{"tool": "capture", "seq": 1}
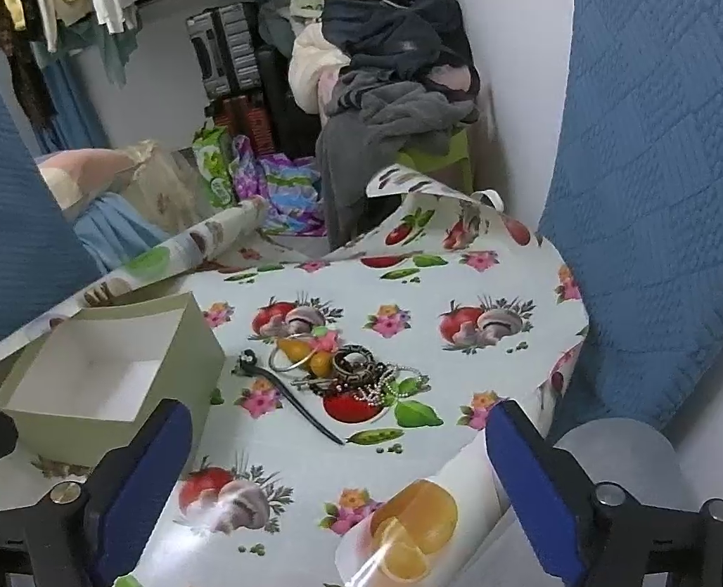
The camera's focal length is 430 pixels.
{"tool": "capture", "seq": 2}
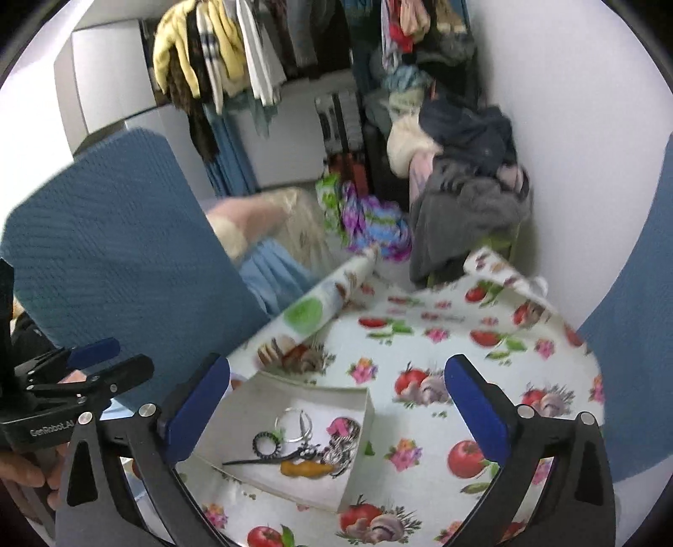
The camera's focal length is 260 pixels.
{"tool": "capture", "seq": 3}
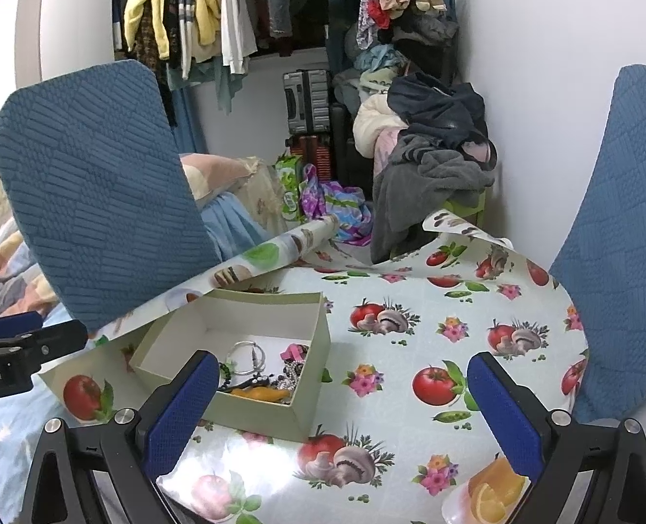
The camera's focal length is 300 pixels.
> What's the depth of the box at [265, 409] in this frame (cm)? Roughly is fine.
29
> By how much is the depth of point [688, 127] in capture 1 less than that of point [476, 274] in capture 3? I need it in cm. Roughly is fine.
39
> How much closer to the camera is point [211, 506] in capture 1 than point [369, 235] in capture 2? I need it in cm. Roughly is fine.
101
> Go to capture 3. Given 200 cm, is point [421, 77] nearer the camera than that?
Yes
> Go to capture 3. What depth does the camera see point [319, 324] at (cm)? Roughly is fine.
38
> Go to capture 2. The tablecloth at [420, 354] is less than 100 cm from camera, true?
Yes
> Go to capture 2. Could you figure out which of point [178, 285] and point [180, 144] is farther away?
point [180, 144]
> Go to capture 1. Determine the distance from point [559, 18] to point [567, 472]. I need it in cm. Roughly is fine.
68
